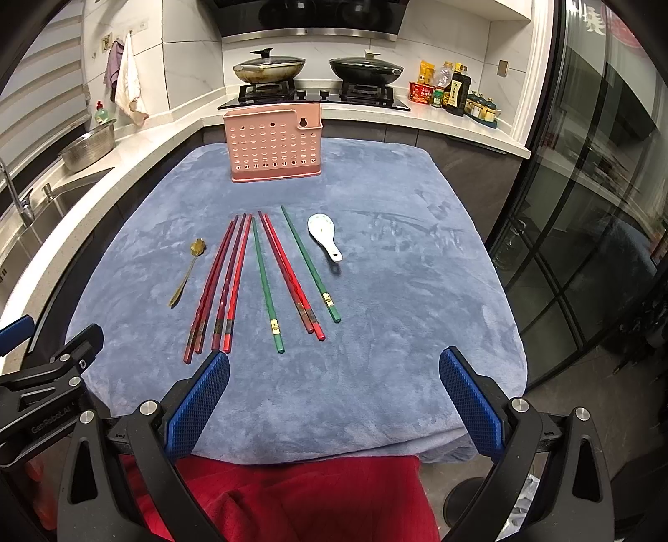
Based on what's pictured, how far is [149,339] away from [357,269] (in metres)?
0.29

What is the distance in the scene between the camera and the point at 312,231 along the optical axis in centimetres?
37.1

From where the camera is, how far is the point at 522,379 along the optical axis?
242 mm

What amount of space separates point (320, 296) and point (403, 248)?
148mm

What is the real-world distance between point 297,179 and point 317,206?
10.5 centimetres

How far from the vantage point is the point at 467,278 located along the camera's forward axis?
0.34m

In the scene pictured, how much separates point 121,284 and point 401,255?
0.44 m

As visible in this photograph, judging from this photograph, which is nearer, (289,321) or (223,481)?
(223,481)

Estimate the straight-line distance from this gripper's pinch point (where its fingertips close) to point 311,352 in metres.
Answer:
0.14

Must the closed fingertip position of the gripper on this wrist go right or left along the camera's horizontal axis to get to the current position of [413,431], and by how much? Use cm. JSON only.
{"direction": "right", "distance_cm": 7.3}

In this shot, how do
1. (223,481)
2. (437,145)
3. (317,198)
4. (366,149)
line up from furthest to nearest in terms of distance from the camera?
1. (437,145)
2. (366,149)
3. (317,198)
4. (223,481)

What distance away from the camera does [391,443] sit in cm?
20.9

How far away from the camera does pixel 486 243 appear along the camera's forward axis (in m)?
1.21

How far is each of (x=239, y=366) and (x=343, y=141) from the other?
0.62 m

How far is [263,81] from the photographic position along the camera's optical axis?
80.7cm

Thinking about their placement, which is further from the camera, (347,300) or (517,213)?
(517,213)

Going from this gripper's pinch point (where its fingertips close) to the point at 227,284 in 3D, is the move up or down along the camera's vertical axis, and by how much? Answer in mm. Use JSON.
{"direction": "up", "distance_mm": 32}

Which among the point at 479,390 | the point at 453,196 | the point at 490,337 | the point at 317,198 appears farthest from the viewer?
the point at 453,196

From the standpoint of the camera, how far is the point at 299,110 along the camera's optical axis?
0.43 m

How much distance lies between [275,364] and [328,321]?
77 mm

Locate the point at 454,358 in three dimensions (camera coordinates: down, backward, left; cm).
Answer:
(3.3, -9.7, -5.0)

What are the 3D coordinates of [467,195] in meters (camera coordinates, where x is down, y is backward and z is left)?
(-0.371, -0.987, -0.576)

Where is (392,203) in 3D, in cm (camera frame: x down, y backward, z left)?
(-14.0, -44.9, -10.3)

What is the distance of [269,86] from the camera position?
2.891ft

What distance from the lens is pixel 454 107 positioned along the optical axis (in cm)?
91.6

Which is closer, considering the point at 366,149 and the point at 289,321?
the point at 289,321

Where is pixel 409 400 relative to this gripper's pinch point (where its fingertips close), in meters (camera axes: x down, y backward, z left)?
(0.083, -0.102, -0.072)
